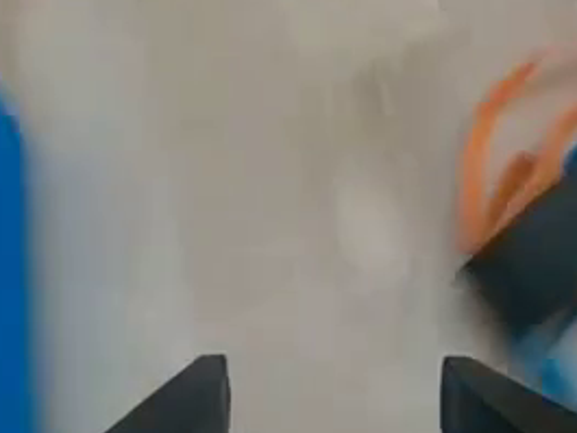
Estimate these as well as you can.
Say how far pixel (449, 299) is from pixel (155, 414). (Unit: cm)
about 11.7 cm
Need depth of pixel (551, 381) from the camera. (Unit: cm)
about 17.0 cm
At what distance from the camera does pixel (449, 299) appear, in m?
about 0.184 m
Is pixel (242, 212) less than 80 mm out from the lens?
no
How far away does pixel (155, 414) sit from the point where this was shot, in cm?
about 8.1 cm
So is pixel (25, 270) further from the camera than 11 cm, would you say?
yes
